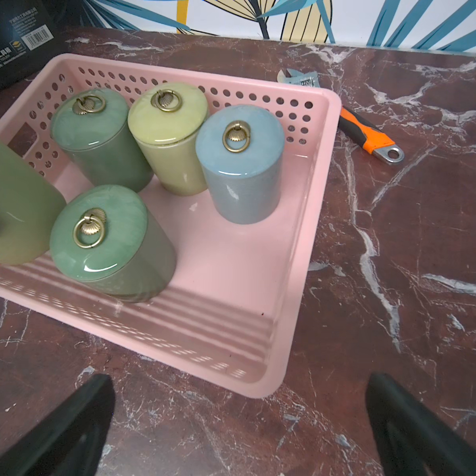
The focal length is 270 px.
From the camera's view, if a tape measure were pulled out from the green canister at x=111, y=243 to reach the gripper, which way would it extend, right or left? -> right
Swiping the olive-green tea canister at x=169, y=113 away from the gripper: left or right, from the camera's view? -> left
